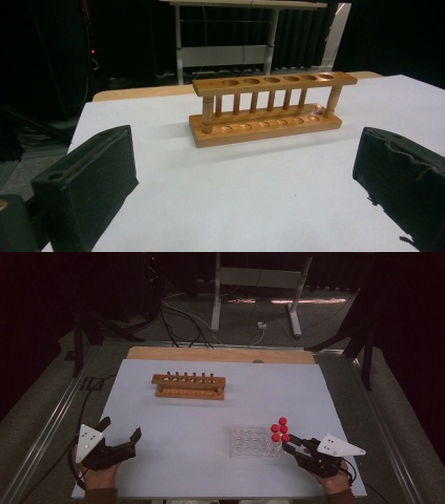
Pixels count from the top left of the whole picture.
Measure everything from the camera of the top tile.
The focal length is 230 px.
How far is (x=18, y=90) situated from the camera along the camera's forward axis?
3.963ft

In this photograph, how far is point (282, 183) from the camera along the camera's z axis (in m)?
0.266

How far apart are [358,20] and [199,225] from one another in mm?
1603

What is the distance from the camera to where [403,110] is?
1.467 feet

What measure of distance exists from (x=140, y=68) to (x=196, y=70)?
0.684m

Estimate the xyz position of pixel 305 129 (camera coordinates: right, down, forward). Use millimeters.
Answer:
(131, 5, 357)

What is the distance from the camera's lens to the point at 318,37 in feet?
8.084

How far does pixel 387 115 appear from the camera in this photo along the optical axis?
427 millimetres

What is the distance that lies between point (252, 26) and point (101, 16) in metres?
1.278

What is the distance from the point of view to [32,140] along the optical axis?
4.163ft

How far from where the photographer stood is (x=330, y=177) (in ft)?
0.911

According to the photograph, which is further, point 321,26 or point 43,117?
point 321,26

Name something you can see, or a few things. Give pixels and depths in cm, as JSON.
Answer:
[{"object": "wooden rack", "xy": [268, 107], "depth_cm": 37.9}]

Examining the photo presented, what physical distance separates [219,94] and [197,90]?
0.088 ft

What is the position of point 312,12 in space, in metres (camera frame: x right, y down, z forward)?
(0.908, -1.146, 2.293)

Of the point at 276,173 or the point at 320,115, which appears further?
the point at 320,115

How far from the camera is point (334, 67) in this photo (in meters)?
1.574

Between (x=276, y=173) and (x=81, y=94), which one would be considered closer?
(x=276, y=173)
